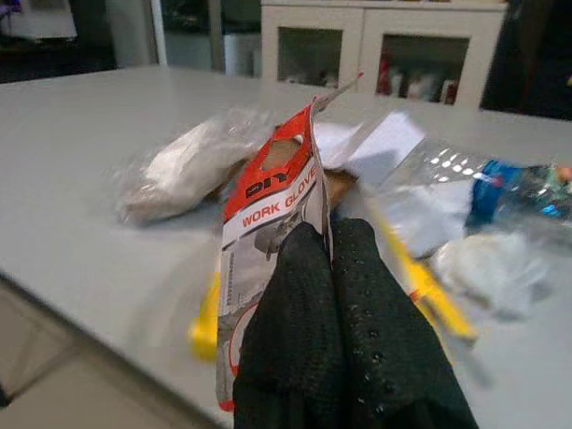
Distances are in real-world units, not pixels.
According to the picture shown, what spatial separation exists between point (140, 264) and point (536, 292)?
0.26 meters

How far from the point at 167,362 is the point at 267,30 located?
125.7 cm

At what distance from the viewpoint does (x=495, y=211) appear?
299mm

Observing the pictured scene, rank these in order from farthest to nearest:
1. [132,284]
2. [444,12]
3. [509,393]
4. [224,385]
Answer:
[444,12] → [132,284] → [509,393] → [224,385]

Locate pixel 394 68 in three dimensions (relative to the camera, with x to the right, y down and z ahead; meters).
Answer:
(0.334, -0.452, 1.164)

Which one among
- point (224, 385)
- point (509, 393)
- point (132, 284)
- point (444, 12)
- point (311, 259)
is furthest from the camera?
point (444, 12)

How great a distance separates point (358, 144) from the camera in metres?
0.22

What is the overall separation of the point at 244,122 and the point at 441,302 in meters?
0.18

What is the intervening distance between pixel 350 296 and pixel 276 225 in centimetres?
6.6

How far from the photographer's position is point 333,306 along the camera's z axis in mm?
66

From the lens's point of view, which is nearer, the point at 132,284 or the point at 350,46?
the point at 132,284

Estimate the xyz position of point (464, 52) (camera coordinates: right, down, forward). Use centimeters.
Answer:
(48.6, -44.2, 102.1)

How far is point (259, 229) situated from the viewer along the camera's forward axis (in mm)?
136

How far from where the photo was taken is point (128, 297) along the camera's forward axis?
22.9 cm

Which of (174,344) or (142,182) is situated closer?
(174,344)

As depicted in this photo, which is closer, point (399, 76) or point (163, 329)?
point (163, 329)

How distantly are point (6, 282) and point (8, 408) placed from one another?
2.983 ft

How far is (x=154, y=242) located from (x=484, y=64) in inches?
39.56

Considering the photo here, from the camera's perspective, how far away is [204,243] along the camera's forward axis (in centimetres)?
28.1

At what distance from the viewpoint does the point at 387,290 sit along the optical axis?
0.07 meters

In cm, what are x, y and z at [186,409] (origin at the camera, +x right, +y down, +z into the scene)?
(-4.6, 8.9, 17.3)

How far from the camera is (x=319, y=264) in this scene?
0.07 meters

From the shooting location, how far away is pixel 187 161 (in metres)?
0.27
